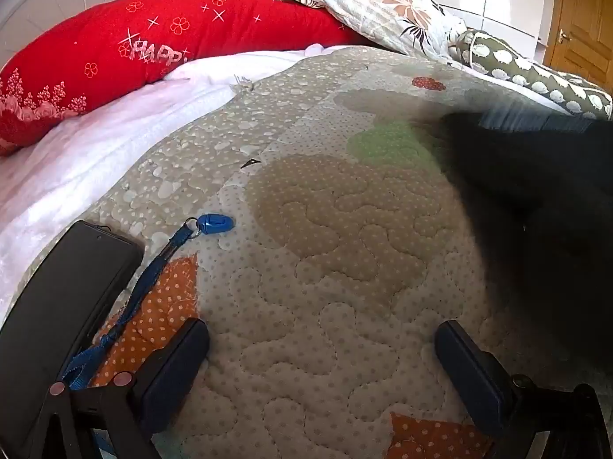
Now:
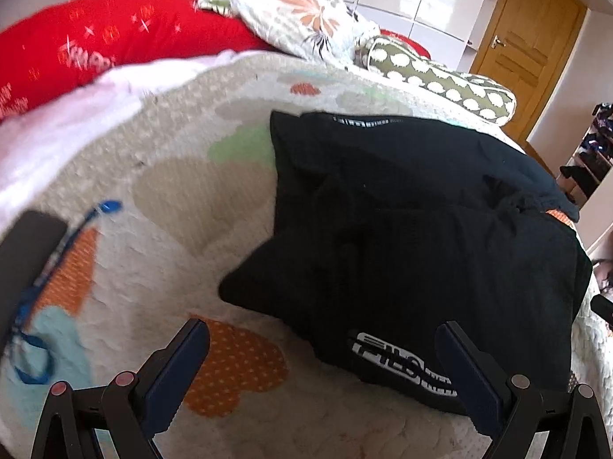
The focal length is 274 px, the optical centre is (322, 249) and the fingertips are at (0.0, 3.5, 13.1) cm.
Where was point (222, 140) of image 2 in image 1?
[361, 135]
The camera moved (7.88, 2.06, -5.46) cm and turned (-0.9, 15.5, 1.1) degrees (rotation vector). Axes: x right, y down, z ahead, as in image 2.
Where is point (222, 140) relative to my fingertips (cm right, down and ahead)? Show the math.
Same point in image 1: (361, 135)
Lens distortion: too large to triangulate
Estimated depth ≈ 25.6 cm
Right of the camera ≈ -10.4 cm
Down from the camera ≈ -11.4 cm
Offset = (right, down, depth) − fingertips = (-10.4, -11.4, 25.6) − (0.0, 3.5, 13.1) = (-10.4, -14.9, 12.5) cm
Is that point where the fingertips would close? no
